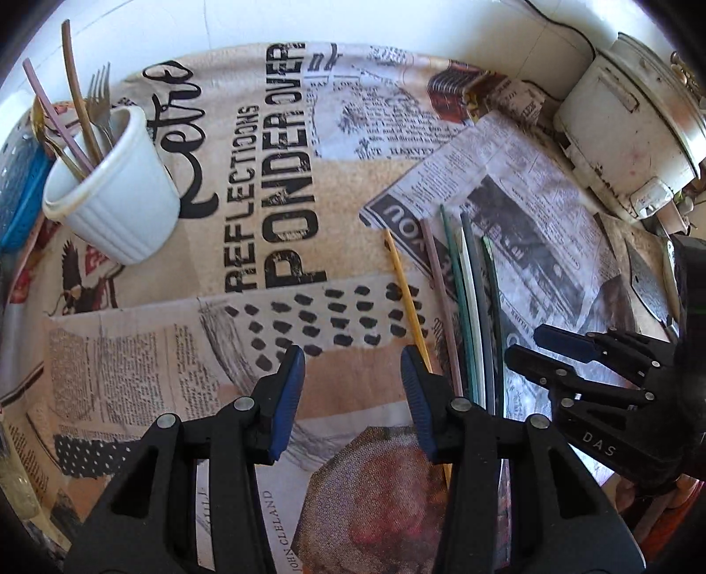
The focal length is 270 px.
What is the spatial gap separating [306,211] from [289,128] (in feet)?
0.34

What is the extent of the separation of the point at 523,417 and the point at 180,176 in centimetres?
35.3

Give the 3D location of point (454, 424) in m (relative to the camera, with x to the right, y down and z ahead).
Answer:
(0.031, 0.043, 0.072)

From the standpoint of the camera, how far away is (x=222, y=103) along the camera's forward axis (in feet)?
0.75

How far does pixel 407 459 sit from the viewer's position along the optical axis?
0.483 ft

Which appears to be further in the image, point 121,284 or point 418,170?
point 418,170

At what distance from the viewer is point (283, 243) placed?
0.602 ft

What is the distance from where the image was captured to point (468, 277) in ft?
0.62

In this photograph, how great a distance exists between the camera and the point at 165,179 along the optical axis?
15.5 centimetres

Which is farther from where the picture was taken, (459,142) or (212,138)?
(459,142)

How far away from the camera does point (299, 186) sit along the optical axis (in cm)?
20.3

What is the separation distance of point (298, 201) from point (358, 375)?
5.26 inches

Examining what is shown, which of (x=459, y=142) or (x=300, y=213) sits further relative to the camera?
(x=459, y=142)

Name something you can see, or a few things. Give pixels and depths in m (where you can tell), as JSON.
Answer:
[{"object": "brown stick", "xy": [77, 88]}, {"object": "yellow stick", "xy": [404, 296], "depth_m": 0.183}, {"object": "mauve stick", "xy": [445, 305], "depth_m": 0.182}, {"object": "bench", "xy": [353, 247], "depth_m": 0.191}, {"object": "worn white appliance", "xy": [627, 128]}, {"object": "pink stick", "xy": [60, 125]}]

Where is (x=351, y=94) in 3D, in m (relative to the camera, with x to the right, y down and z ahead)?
(-0.003, -0.218, 0.257)

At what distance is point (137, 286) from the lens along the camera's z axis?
15.7cm

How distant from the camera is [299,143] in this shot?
219mm

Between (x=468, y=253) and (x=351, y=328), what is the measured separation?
10.9cm
